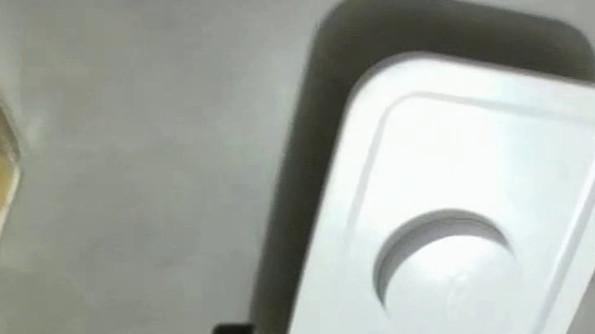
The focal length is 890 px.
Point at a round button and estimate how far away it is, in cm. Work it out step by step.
Pixel: (450, 278)
Edge pixels: (379, 257), (516, 292)
Size in pixels = sqrt((516 - 379)^2 + (292 - 257)^2) = 141 px
Real size ≈ 5.2 cm
Distance from the camera = focal length * real size / size in pixels = 890 * 5.2 / 141 = 32.8 cm
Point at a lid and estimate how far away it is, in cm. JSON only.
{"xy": [488, 152], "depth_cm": 30.1}
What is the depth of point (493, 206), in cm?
31.2
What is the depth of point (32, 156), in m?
0.316
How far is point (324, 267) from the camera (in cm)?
31.8
